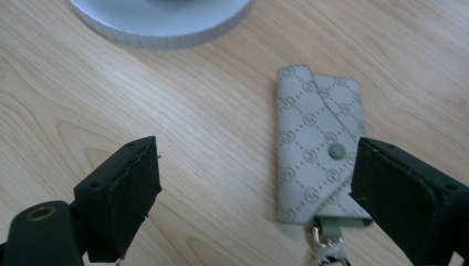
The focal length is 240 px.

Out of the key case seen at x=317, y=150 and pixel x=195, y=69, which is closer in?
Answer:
the key case seen at x=317, y=150
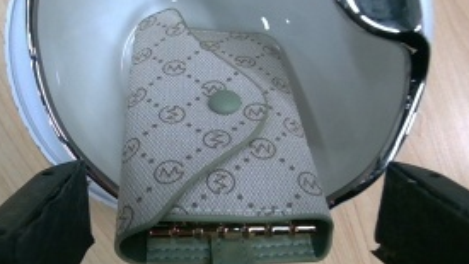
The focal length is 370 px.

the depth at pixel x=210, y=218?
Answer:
approximately 4.0 inches
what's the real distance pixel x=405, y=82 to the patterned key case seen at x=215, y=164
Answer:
approximately 2.6 inches
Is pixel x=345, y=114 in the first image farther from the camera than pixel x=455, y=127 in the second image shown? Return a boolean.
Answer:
false
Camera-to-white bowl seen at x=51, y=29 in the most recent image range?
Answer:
approximately 4.8 inches
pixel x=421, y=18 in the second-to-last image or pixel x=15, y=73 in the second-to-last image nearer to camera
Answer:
pixel x=15, y=73 in the second-to-last image
